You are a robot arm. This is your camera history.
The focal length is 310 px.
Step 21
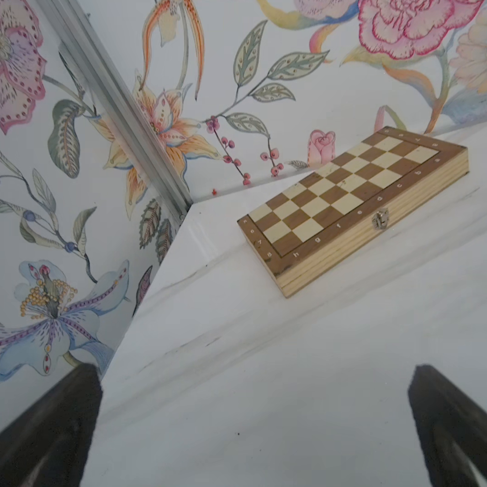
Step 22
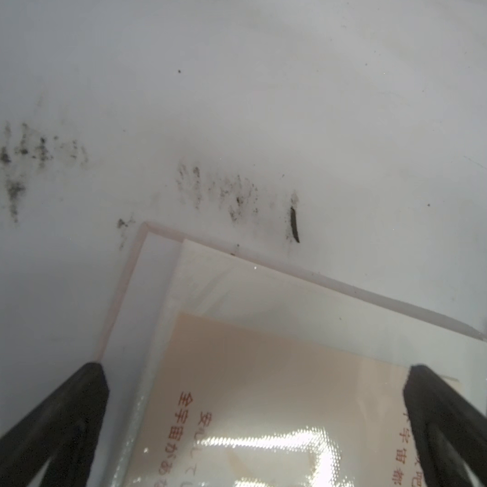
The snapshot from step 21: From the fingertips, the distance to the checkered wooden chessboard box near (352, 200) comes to 10.2 in.
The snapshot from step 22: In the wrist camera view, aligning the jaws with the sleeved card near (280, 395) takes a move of 0.3 in to the right and 1.1 in down.
